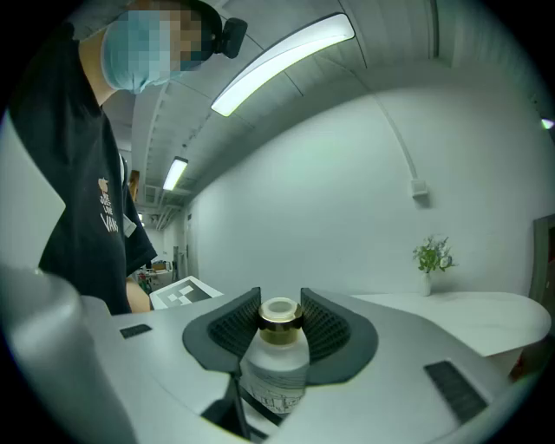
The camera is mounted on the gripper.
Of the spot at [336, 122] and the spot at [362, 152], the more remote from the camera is the spot at [336, 122].
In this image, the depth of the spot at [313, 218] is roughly 0.966 meters.
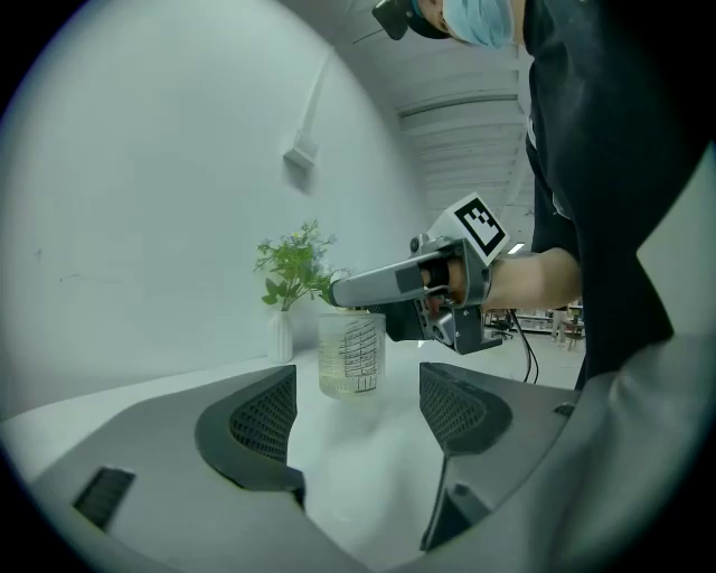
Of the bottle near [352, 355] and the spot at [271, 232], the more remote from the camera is the spot at [271, 232].
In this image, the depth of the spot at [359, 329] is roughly 0.142 meters.
